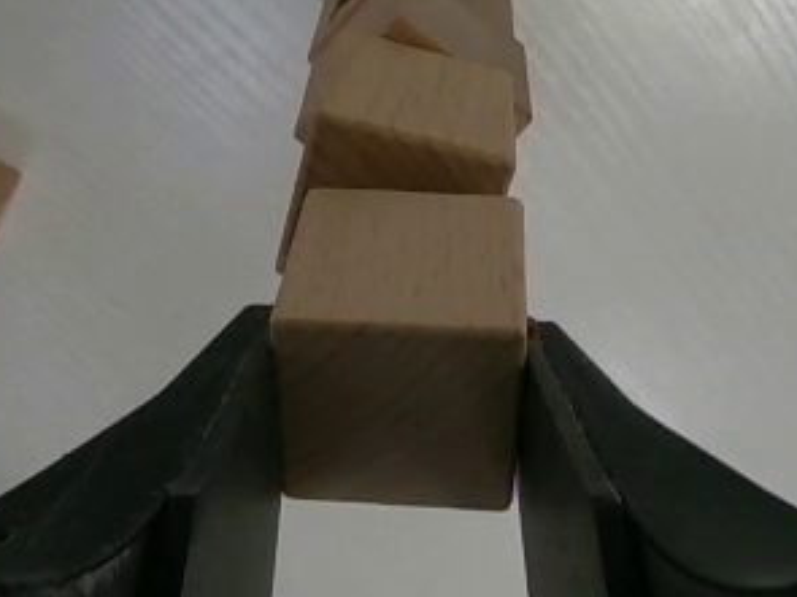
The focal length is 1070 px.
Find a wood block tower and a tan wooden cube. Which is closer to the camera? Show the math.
Wood block tower: pixel (398, 330), depth ≈ 12.6 cm
Tan wooden cube: pixel (403, 120), depth ≈ 15.1 cm
Comparison: 12.6 < 15.1
Answer: wood block tower
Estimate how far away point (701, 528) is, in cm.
7.3
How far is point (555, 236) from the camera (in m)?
0.265
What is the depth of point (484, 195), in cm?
15.4
